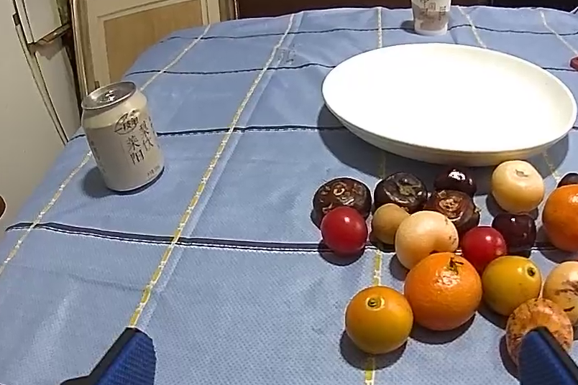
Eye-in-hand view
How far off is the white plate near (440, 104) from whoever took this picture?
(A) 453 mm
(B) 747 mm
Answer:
(A)
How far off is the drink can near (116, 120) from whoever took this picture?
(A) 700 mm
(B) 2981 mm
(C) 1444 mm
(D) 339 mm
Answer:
(D)
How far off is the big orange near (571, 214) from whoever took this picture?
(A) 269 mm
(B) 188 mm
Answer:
(A)
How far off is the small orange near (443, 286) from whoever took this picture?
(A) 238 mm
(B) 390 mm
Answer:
(A)
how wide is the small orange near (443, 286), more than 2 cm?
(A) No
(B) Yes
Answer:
(B)
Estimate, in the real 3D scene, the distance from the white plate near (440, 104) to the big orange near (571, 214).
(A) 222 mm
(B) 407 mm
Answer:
(A)
